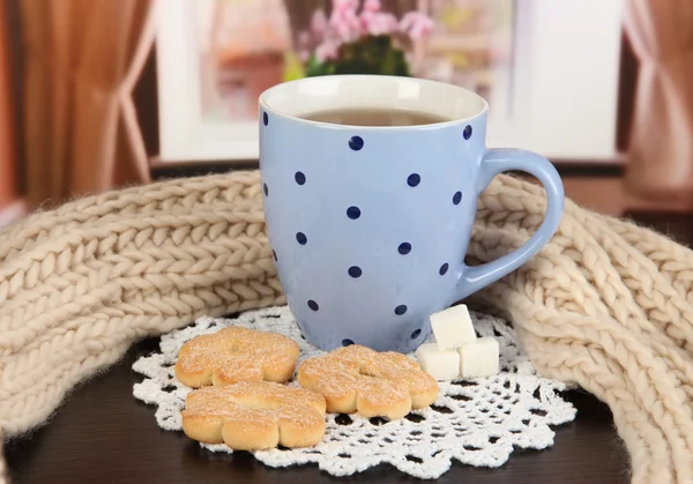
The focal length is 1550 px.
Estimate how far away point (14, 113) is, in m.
0.851
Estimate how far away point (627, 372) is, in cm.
58.4
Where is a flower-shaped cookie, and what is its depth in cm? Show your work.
Position in the image: (254, 416)
Edges: (181, 414), (323, 417)
Size in pixels = √((323 - 181)² + (417 - 414)²) = 142 px
Physical size ≈ 5.1 cm
Distance = focal length × physical size / size in pixels = 1550 × 5.1 / 142 = 55.7 cm
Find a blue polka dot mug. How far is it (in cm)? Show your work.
Position in the image: (381, 207)
Edges: (379, 350), (384, 77)
Size in pixels = √((384 - 379)² + (350 - 77)²) = 273 px
Physical size ≈ 10.6 cm
Distance = focal length × physical size / size in pixels = 1550 × 10.6 / 273 = 60.2 cm
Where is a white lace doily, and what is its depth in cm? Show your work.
Position in the image: (407, 438)
Edges: (136, 386), (569, 421)
Size in pixels = √((569 - 136)² + (421 - 386)²) = 434 px
Physical size ≈ 16.1 cm
Distance = focal length × physical size / size in pixels = 1550 × 16.1 / 434 = 57.5 cm
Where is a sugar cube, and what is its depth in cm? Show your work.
Position in the image: (453, 327)
Edges: (440, 348), (464, 305)
Size in pixels = √((464 - 440)² + (348 - 305)²) = 49 px
Physical size ≈ 1.9 cm
Distance = focal length × physical size / size in pixels = 1550 × 1.9 / 49 = 60.1 cm
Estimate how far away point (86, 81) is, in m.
0.849
